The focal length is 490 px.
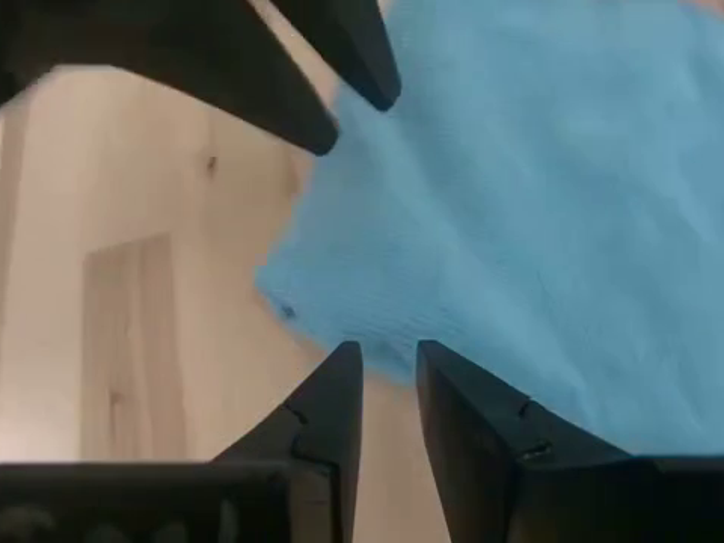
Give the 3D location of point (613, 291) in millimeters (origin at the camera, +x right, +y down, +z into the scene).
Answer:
(75, 6, 149)

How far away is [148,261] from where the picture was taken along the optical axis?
0.185 m

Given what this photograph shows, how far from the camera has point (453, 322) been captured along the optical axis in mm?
152

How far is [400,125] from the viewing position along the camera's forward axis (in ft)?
0.591

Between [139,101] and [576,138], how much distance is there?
0.180 meters

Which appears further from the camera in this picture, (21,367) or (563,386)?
(21,367)

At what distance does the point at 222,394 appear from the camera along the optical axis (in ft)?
0.534

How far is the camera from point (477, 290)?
0.507 feet

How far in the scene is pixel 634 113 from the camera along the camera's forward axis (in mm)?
170

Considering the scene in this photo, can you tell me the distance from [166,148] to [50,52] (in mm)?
89

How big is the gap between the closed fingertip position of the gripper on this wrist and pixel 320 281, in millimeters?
63

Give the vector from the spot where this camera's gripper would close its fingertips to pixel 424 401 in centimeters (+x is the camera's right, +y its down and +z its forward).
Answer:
(0.7, 0.7, -1.3)

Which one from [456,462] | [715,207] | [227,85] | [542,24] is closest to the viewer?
[456,462]

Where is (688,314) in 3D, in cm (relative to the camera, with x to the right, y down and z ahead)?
(9.4, 1.2, 14.4)

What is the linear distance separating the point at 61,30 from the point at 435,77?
0.406 feet

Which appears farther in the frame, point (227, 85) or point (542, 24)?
point (542, 24)

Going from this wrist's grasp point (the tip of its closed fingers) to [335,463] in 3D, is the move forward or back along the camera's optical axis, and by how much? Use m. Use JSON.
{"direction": "back", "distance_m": 0.053}

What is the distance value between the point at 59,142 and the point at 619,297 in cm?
23.2

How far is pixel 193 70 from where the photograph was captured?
12.1 centimetres

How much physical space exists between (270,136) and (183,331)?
0.083 m

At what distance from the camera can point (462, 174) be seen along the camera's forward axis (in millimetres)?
170

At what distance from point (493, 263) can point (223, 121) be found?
12.4cm

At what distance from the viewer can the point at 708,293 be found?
0.477ft

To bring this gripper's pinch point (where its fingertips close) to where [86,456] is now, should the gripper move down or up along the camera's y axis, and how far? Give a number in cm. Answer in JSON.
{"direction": "down", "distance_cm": 4.5}

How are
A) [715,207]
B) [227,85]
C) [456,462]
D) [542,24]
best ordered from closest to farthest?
1. [456,462]
2. [227,85]
3. [715,207]
4. [542,24]

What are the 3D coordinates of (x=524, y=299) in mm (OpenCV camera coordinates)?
(50, 9, 152)

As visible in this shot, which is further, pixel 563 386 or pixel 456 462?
pixel 563 386
